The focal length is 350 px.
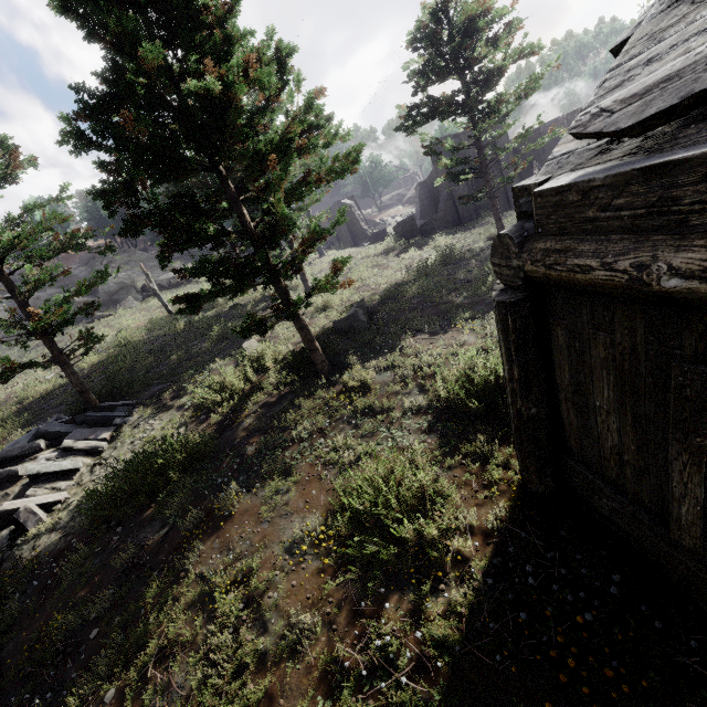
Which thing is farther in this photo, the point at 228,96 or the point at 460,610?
the point at 228,96

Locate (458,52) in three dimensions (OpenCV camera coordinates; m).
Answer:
(4.15, -11.83, 13.89)

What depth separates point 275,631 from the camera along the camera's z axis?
12.9ft

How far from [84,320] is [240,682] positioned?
41.9 metres

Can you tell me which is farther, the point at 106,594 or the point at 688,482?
the point at 106,594

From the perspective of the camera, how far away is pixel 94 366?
2014 cm

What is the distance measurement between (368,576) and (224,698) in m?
1.81

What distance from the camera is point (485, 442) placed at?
5.54 metres

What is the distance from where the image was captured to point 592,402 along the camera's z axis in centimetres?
329

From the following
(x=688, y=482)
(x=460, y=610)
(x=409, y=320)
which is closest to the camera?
(x=688, y=482)

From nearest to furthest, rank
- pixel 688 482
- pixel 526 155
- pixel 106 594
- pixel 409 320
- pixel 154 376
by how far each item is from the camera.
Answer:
pixel 688 482, pixel 106 594, pixel 409 320, pixel 154 376, pixel 526 155

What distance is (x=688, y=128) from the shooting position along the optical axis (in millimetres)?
2080

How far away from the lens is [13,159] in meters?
10.5

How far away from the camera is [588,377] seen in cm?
322

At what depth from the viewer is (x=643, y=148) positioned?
7.61 ft

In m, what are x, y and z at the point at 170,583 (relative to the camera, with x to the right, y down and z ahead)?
(-2.64, 3.32, 5.10)

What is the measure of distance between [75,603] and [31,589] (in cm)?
139

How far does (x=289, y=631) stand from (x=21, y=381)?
998 inches

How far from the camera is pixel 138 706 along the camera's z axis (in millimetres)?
3930

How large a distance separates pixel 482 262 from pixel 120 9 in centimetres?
1300

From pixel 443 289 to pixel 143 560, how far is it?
11044 millimetres

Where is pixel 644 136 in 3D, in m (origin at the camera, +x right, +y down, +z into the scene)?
(1.95, -1.46, 2.37)

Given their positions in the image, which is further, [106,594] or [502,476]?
[106,594]
